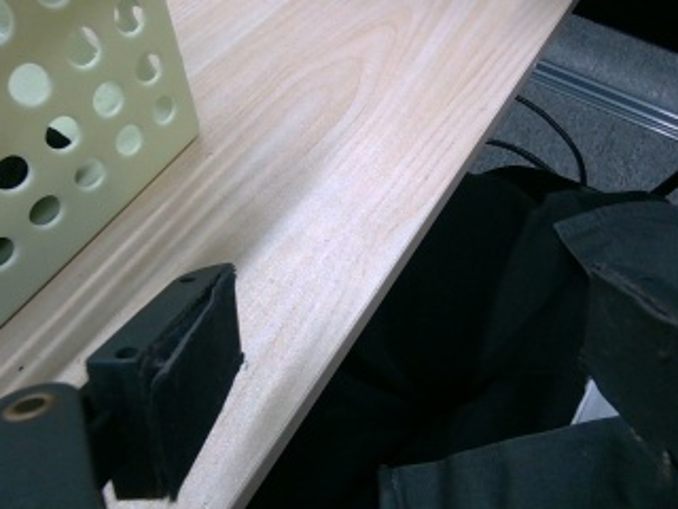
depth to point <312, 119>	17.7 centimeters
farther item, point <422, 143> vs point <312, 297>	point <422, 143>
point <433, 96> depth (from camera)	18.5 centimeters
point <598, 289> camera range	8.5 centimeters
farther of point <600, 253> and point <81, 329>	point <600, 253>
